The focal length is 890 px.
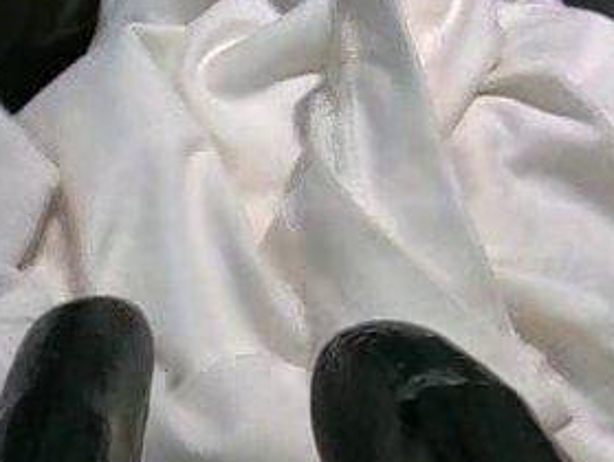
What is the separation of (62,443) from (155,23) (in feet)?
0.711

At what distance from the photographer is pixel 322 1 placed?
257mm

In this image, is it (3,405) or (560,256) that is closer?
(3,405)

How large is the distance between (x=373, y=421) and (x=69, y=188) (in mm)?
155

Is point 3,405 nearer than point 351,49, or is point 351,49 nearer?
point 3,405

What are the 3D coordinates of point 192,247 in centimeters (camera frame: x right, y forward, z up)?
(-2.7, 20.3, -0.4)

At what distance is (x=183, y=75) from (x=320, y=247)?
0.078m

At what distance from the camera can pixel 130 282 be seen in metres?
0.202

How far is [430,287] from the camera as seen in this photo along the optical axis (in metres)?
0.191

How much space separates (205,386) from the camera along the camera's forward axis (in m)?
0.183

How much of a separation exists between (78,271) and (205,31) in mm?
87

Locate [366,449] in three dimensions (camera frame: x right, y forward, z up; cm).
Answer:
(0.5, 8.8, -2.2)

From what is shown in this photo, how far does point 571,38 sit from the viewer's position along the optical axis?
255 mm

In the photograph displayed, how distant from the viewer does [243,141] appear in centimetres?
23.5

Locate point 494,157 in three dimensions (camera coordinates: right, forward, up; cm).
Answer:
(4.2, 21.8, 1.7)

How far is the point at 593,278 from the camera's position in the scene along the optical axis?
21.1 centimetres

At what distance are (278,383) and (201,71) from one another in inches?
4.21

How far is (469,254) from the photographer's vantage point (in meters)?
0.196

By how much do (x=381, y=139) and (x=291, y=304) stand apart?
42 millimetres

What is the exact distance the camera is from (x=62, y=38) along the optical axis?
323 millimetres
